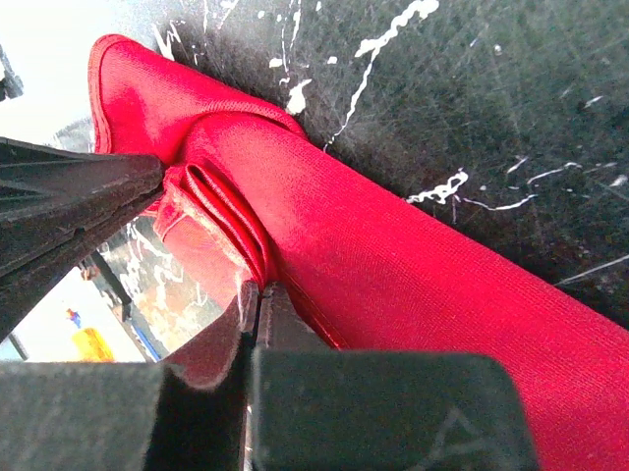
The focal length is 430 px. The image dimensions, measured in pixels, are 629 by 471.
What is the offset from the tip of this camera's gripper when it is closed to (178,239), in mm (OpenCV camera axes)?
(-34, -17, 13)

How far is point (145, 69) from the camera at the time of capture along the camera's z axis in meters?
0.127

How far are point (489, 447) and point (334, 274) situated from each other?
0.079m

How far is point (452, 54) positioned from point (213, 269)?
0.109 metres

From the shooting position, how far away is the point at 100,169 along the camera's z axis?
0.129 m

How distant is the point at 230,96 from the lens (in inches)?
4.61

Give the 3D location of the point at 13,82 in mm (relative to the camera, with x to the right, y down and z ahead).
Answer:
(-232, -118, 311)

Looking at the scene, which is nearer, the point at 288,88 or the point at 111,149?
the point at 288,88

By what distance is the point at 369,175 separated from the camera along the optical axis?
10.7 cm

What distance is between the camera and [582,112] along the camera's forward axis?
7.0cm

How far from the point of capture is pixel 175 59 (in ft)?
0.462

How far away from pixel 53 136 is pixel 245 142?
0.253 metres

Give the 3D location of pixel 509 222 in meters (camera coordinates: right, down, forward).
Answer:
(0.038, -0.003, 0.087)

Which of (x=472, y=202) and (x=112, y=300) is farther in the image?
(x=112, y=300)

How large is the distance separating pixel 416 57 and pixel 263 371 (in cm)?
7.2

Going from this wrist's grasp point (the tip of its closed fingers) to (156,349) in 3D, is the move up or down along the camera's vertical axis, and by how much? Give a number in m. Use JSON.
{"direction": "down", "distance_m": 0.096}

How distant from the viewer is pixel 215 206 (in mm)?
126

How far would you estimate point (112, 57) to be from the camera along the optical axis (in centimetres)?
13.2

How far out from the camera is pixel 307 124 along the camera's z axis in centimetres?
11.3

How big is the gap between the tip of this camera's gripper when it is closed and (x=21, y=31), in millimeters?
229

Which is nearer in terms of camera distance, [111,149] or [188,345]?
[188,345]

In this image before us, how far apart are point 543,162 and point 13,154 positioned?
5.60 inches

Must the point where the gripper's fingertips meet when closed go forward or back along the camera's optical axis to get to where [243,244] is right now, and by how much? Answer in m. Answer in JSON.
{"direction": "back", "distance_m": 0.022}

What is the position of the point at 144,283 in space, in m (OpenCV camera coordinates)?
(-0.125, 0.035, 0.306)

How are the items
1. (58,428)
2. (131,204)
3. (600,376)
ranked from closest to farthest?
1. (58,428)
2. (600,376)
3. (131,204)

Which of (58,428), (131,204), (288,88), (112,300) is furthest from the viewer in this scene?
(112,300)

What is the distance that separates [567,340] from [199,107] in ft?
0.345
